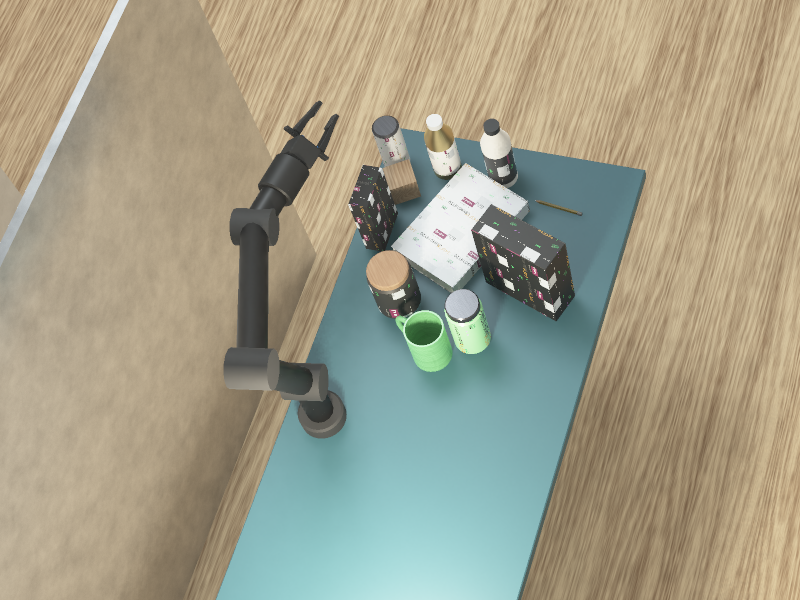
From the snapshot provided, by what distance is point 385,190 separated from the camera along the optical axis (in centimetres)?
294.8

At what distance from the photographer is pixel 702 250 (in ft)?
11.94

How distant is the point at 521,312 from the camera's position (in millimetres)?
2894

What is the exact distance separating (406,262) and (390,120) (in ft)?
1.02

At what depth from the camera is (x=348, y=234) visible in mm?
3842

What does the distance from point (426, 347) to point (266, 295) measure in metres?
0.35

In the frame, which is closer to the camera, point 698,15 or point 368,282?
point 368,282

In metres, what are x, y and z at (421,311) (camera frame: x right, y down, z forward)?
(0.039, 0.021, 2.816)

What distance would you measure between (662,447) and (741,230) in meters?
0.57

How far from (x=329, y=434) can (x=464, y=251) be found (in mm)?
430

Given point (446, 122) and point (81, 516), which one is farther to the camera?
point (446, 122)

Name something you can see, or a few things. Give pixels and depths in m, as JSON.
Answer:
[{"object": "can", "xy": [390, 140], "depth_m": 2.985}, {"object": "bottle", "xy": [498, 154], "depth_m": 2.924}]

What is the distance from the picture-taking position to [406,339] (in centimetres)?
279.5

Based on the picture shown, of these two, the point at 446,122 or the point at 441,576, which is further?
the point at 446,122

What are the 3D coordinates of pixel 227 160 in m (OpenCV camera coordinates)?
(-0.358, -0.289, 3.243)

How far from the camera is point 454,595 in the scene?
266.3cm

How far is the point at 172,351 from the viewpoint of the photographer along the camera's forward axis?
3.17 meters

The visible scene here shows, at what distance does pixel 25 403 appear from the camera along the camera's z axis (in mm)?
2672
